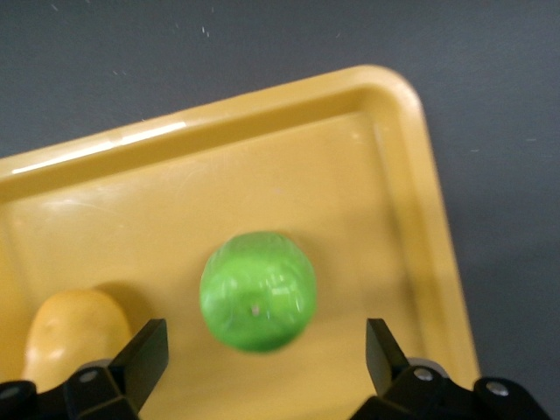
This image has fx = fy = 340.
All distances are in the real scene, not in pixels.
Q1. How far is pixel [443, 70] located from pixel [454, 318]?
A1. approximately 0.177 m

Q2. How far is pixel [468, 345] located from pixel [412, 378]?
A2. approximately 0.161 m

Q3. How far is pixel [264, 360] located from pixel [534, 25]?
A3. approximately 0.315 m

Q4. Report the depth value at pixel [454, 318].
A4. approximately 0.230 m

